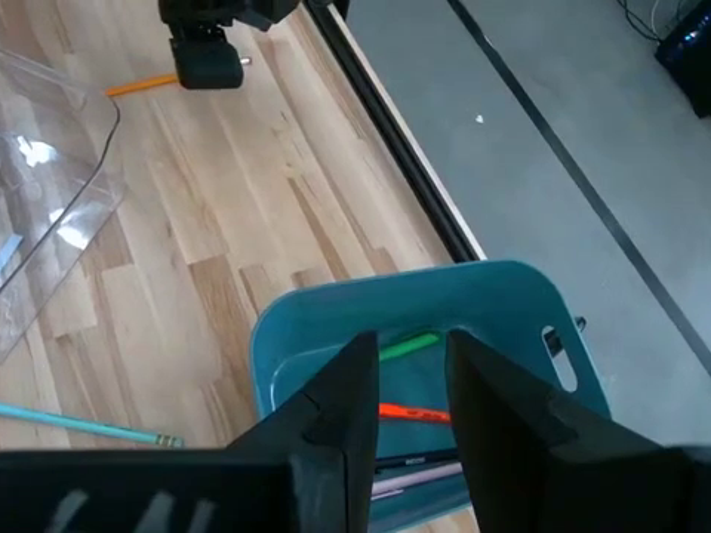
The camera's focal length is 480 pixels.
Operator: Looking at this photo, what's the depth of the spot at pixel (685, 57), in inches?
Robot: 97.4
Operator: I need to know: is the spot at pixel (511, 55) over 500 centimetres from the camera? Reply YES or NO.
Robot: NO
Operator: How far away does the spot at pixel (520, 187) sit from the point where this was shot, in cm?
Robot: 192.8
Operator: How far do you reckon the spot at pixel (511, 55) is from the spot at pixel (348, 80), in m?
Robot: 1.976
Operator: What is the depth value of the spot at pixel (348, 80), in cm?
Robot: 64.8
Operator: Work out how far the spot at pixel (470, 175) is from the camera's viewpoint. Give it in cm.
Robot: 188.8
